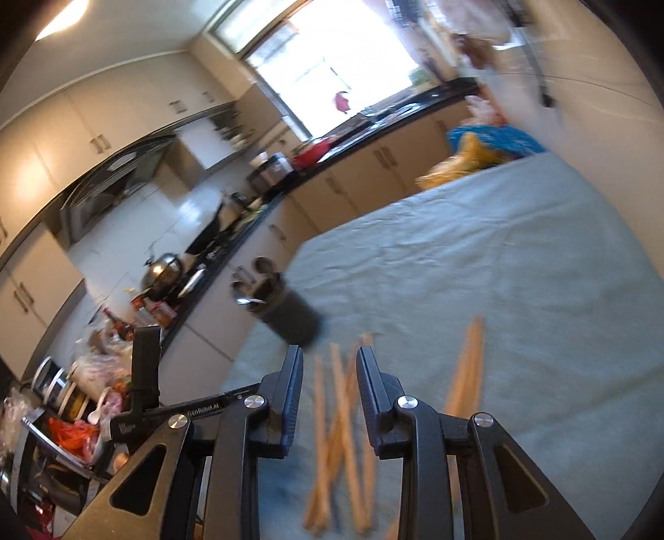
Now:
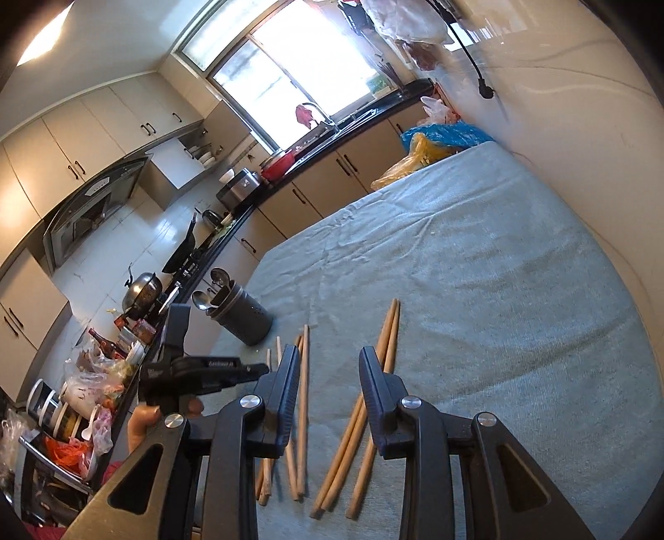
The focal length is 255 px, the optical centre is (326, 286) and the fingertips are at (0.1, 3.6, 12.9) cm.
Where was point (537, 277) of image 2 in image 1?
[613, 306]
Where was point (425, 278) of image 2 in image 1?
[507, 293]
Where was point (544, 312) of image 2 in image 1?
[621, 343]
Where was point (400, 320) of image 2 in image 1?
[485, 338]
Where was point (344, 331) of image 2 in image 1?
[416, 343]
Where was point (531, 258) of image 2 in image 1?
[608, 285]
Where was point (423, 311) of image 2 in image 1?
[509, 331]
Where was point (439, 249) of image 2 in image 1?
[517, 263]
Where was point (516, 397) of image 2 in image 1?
[595, 427]
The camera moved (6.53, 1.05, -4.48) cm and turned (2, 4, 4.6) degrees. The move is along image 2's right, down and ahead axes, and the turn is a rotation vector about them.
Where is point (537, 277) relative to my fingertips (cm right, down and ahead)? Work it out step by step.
Same point in image 1: (613, 306)
Lens distortion: too large to triangulate
Depth ≈ 18.2 cm
Right of the camera ≈ 20.1 cm
Down from the camera ≈ -0.9 cm
Offset = (right, down, depth) − fingertips = (20.1, -0.9, 18.2) − (0.1, 3.6, 12.9) = (20.0, -4.5, 5.3) cm
Would the fingertips close on that exact spot? no
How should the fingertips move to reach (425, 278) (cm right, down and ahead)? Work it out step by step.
Same point in image 1: (507, 293)
Lens distortion: too large to triangulate
Depth ≈ 28.8 cm
Right of the camera ≈ 11.8 cm
Down from the camera ≈ -1.1 cm
Offset = (right, down, depth) − fingertips = (11.8, -1.1, 28.8) − (0.1, 3.6, 12.9) = (11.7, -4.7, 15.9) cm
Would the fingertips close on that exact spot? no
